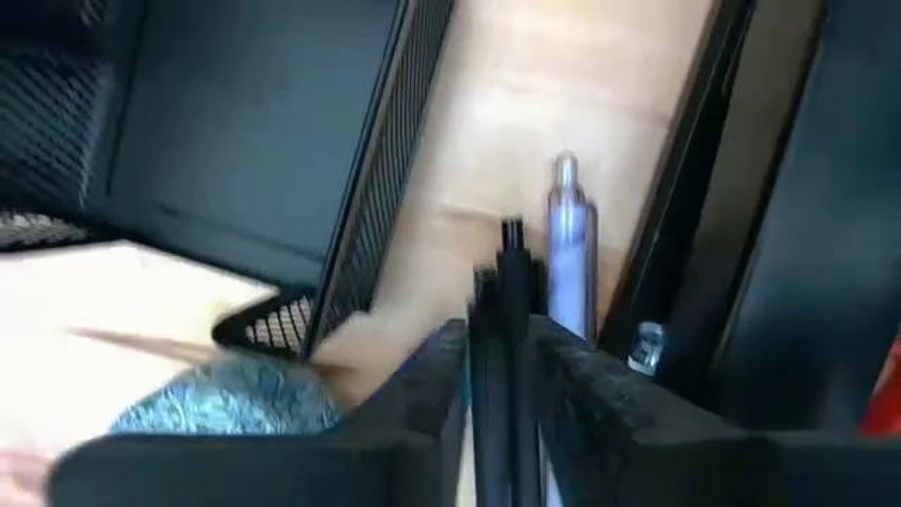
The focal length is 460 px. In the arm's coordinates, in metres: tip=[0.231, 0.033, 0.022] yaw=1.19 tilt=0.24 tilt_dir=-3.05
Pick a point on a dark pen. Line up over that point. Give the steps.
Dark pen: pixel (508, 304)
Where the gripper would land: (498, 307)
Error right in the picture: about 0.003 m
Error up in the picture: about 0.001 m
Picture right, in the arm's axes = (cos(yaw), sin(yaw)) = (cos(1.19), sin(1.19)) = (0.372, 0.928)
Picture up, in the arm's axes = (-sin(yaw), cos(yaw)) = (-0.928, 0.372)
Move = error right * picture right + error up * picture up = 0.003 * (0.372, 0.928) + 0.001 * (-0.928, 0.372) = (0.000, 0.003) m
Goal = tip + move = (0.231, 0.033) + (0.000, 0.003) = (0.231, 0.036) m
Length of the move = sqrt(0.000^2 + 0.003^2) = 0.003 m
Lined up already (within 0.02 m)? 0.003 < 0.02, so yes
